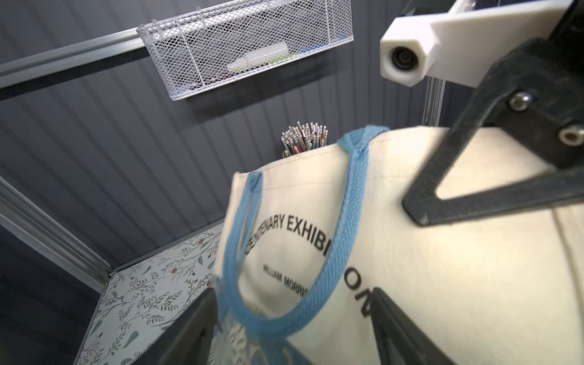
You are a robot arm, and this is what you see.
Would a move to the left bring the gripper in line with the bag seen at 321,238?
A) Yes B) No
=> B
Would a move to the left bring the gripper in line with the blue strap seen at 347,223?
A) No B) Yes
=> A
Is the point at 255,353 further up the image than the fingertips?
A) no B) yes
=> A
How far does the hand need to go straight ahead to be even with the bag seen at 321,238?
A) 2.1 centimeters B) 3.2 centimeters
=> B
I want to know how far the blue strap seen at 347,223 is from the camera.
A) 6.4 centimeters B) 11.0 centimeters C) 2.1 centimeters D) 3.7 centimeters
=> B
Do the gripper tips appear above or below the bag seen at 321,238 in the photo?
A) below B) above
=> A
